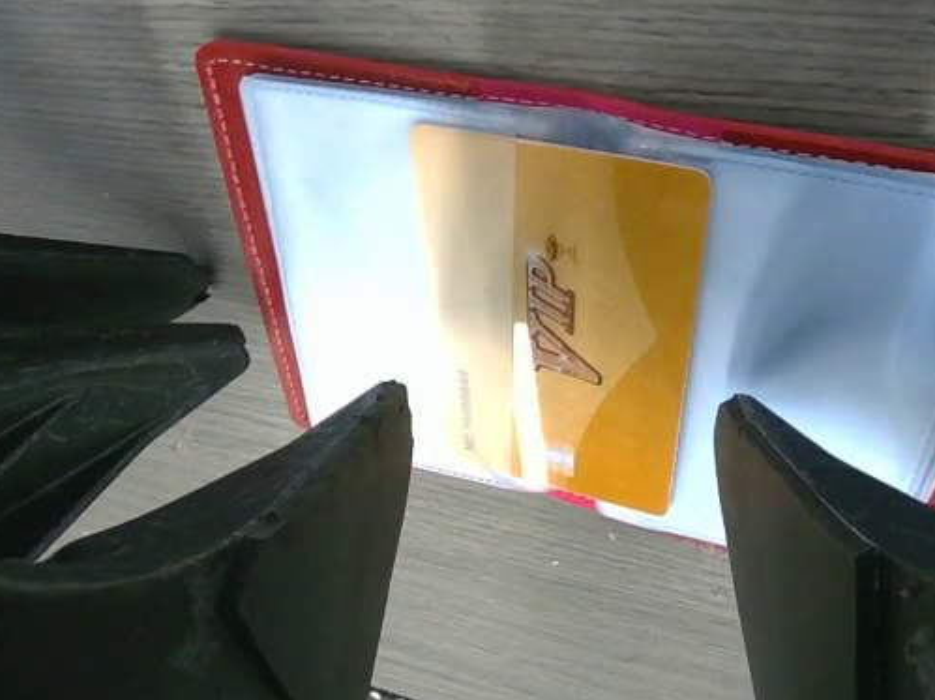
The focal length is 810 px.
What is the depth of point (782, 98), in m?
0.130
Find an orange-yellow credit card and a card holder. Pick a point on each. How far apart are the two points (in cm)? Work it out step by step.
Orange-yellow credit card: pixel (564, 229), depth: about 14.7 cm
Card holder: pixel (896, 257), depth: about 13.1 cm
Difference in the image plane: about 5.4 cm
Depth difference = 14.7 - 13.1 = 1.6 cm
Total distance = sqrt(difference in the image plane^2 + depth difference^2) = sqrt(5.4^2 + 1.6^2) = 5.6 cm
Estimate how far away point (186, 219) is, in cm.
19.0
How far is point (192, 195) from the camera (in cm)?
18.4
